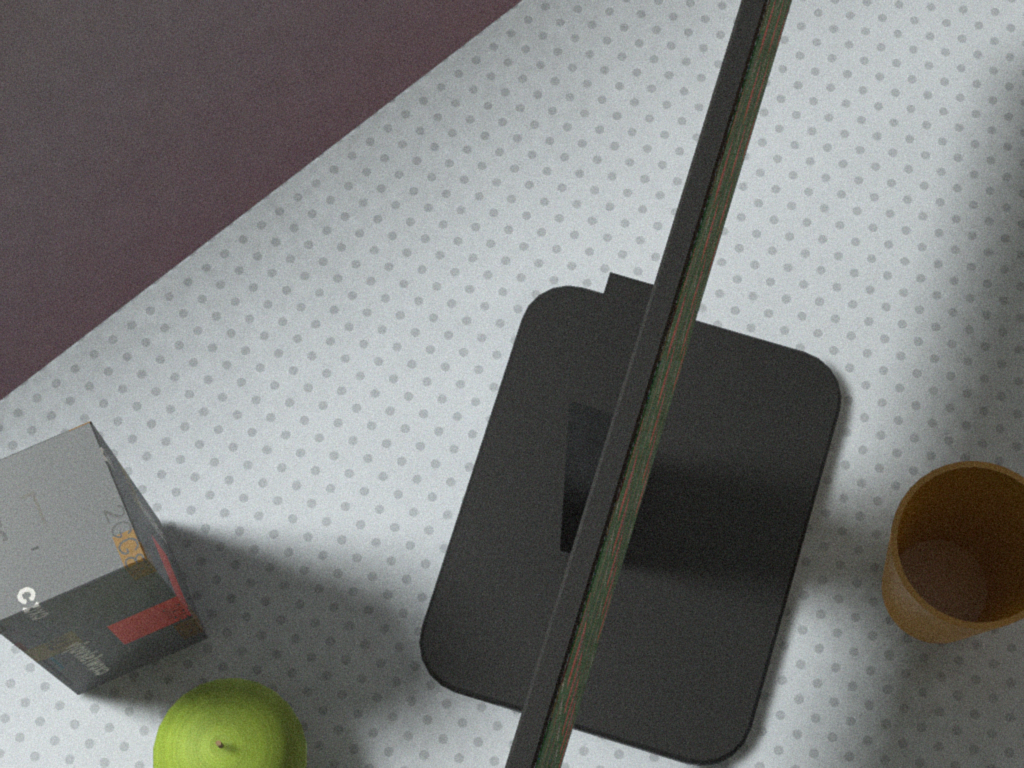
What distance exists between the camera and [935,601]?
112.0 cm

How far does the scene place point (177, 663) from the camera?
1.118 meters

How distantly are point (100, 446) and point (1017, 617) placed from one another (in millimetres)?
416

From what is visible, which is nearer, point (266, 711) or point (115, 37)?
point (266, 711)

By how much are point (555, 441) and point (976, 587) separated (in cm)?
22.3

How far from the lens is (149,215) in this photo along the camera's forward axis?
1.708 metres

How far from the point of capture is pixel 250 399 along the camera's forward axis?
1157mm

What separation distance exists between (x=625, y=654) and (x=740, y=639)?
0.057 metres

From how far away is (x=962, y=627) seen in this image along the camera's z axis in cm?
101.6

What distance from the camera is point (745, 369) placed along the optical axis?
1.149m

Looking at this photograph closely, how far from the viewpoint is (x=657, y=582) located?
111.8 centimetres

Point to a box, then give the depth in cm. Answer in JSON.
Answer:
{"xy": [87, 565], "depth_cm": 93.9}

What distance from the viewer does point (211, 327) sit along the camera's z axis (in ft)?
3.833

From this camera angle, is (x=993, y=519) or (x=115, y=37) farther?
(x=115, y=37)

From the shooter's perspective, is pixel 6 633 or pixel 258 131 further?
pixel 258 131

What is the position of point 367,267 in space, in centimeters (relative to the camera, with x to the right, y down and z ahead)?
(-7.6, -6.1, 117.7)

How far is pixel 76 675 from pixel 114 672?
31 mm

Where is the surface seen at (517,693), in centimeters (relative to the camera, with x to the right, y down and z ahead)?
(0.3, 15.2, 110.3)
